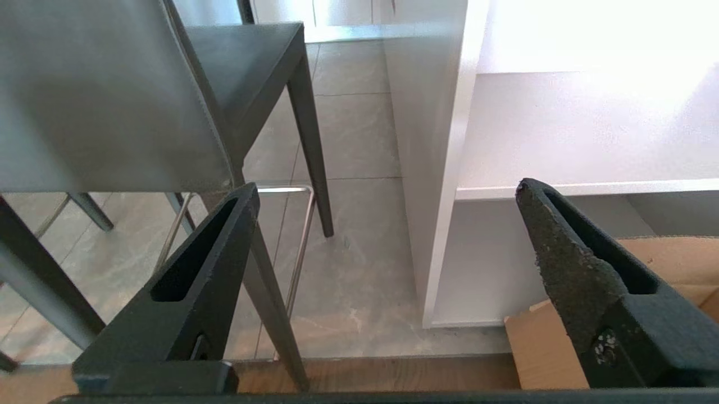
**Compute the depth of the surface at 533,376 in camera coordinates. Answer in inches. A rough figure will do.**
Approx. 22 inches

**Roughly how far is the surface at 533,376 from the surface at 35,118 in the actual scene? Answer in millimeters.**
Approx. 691 millimeters

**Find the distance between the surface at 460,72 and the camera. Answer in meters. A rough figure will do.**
Approx. 0.33 meters

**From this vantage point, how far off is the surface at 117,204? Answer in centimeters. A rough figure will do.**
Approx. 113 centimeters

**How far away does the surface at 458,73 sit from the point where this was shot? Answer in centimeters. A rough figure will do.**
Approx. 33 centimeters

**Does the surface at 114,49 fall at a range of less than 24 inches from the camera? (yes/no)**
Yes

